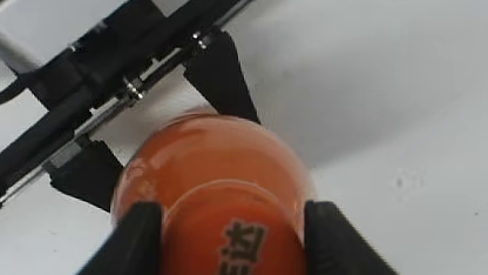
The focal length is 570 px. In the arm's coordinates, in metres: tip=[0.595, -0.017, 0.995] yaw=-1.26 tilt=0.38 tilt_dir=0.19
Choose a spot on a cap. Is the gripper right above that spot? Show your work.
Cap: at (232, 273)
Where the gripper would land: (235, 248)
Offset right in the picture: about -0.001 m
Offset up in the picture: about -0.002 m
Picture right, in the arm's axes = (cos(yaw), sin(yaw)) = (cos(-1.26), sin(-1.26)) = (0.306, -0.952)
Picture up, in the arm's axes = (-sin(yaw), cos(yaw)) = (0.952, 0.306)
Move = offset right * picture right + offset up * picture up = -0.001 * (0.306, -0.952) + (-0.002) * (0.952, 0.306) = (-0.002, 0.000) m
Target = tip + move = (0.595, -0.017) + (-0.002, 0.000) = (0.593, -0.017) m
Distance to move = sqrt((-0.002)^2 + 0.000^2) = 0.002 m
Lined up (within 0.02 m)? 0.002 < 0.02, so yes
